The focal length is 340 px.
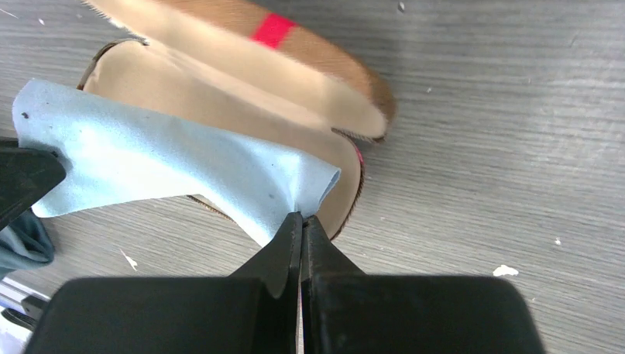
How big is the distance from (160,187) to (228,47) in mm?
68

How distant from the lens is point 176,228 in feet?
0.80

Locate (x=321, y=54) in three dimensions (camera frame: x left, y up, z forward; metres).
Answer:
(-0.003, 0.046, 0.127)

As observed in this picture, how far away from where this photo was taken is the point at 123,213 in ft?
0.86

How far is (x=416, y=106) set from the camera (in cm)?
14.8

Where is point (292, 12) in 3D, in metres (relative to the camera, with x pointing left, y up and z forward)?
(0.009, 0.075, 0.152)

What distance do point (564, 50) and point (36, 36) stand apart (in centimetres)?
29.5

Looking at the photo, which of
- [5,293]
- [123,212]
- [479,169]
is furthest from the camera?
[5,293]

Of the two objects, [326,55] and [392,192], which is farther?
[392,192]

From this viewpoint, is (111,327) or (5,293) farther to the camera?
(5,293)

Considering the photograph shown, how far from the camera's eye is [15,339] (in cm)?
46.6

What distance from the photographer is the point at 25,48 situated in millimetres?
227

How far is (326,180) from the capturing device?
0.14 metres

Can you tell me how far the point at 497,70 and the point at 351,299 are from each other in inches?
5.19

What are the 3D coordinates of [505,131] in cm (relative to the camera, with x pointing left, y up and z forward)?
(-8.0, 1.9, 13.9)

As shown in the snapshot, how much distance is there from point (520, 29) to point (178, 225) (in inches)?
9.00

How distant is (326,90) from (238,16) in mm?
44

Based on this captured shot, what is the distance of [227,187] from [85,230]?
0.750ft

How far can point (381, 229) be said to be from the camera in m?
0.18

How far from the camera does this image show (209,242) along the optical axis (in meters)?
0.24

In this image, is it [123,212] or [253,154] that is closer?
[253,154]

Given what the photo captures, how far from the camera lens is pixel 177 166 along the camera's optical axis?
0.14m

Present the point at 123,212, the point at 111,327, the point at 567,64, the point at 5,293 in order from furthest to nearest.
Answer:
the point at 5,293 > the point at 123,212 > the point at 567,64 > the point at 111,327
